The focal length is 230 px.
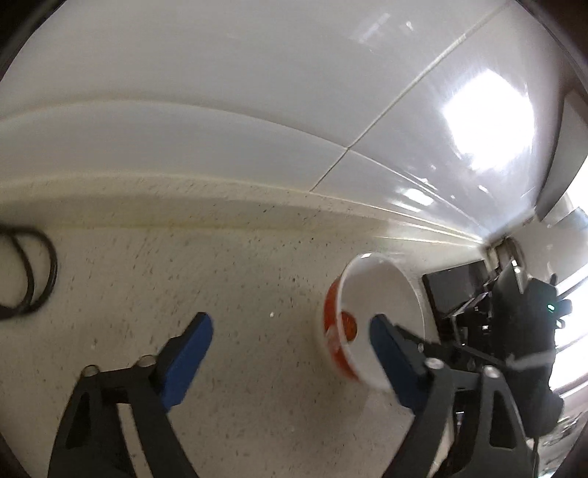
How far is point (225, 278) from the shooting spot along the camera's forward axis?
0.164 m

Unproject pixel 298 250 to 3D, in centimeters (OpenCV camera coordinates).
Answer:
(0.8, -0.2, 21.2)

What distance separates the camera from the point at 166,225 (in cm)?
15.4

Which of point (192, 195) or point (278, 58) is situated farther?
point (192, 195)

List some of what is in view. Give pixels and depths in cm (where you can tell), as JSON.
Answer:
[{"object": "black coiled cable", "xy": [33, 272]}, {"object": "white tiled wall", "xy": [257, 110], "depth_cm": 12.0}]

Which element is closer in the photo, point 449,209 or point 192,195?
point 192,195

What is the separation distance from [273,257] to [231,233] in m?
0.042

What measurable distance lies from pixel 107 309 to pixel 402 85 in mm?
258

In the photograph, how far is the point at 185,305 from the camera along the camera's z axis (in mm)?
140

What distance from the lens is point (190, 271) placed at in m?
0.152

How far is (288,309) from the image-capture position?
0.588ft

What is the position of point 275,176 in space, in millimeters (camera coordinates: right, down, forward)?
(-13, -62, 177)

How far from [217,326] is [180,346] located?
0.068 meters

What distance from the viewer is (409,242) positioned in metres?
0.347

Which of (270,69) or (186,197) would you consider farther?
(186,197)

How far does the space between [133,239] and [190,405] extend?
0.121 m

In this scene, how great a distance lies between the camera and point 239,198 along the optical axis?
6.78 inches

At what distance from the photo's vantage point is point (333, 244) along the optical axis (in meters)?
0.240
